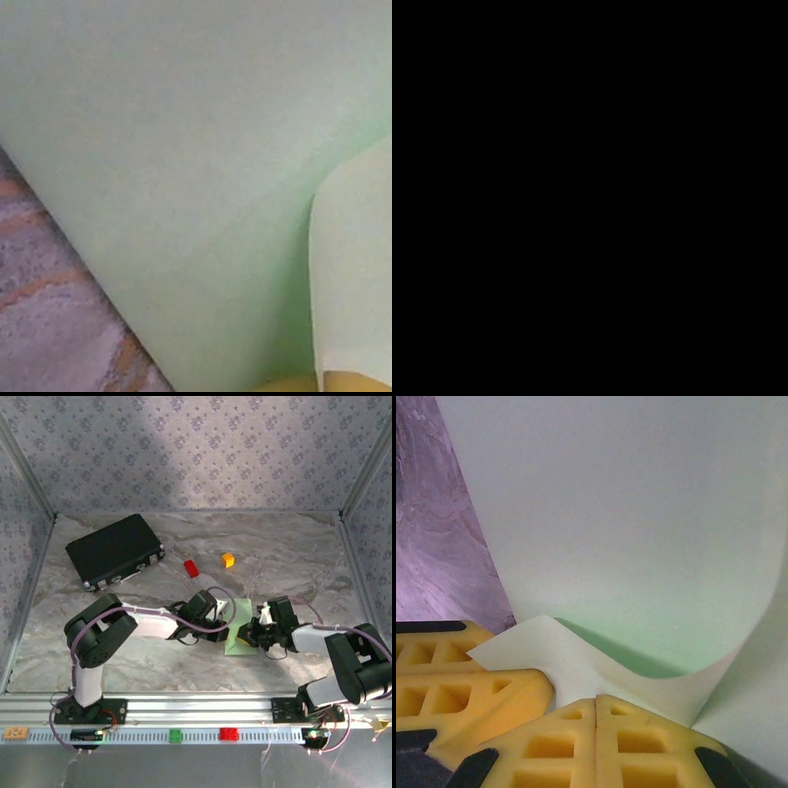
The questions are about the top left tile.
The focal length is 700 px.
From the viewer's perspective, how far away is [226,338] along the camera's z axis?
0.296 feet

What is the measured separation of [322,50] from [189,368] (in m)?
0.05

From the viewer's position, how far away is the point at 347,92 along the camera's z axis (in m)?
0.10

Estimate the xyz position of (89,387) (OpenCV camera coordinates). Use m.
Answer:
(-0.012, 0.022, 0.084)

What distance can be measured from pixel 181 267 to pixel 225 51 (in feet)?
0.09

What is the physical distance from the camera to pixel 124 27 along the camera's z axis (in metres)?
0.08

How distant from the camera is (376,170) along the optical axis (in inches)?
3.93

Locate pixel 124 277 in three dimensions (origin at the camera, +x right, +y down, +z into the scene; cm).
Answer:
(-0.8, 1.0, 8.5)

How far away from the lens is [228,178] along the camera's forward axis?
3.54 inches

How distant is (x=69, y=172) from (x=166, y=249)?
0.59 inches

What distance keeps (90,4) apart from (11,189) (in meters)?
0.02

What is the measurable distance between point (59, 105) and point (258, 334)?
0.04 meters

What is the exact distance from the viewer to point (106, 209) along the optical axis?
0.274 feet

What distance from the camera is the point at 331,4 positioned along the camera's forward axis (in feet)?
0.32

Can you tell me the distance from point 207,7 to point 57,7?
0.061 ft

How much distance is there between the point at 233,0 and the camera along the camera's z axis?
0.294ft

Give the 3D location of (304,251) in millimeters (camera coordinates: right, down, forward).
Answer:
(15, 8, 95)

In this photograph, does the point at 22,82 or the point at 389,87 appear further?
the point at 389,87

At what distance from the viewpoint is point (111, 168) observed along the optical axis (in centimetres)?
8.4
